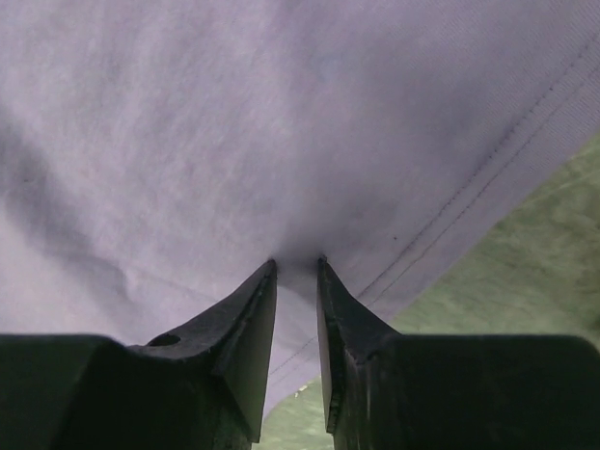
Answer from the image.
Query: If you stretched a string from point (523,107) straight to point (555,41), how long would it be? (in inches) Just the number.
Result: 0.7
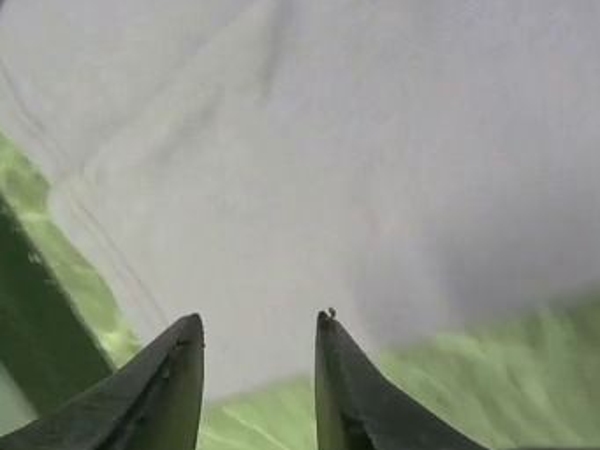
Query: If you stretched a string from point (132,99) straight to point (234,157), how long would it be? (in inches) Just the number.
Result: 1.7
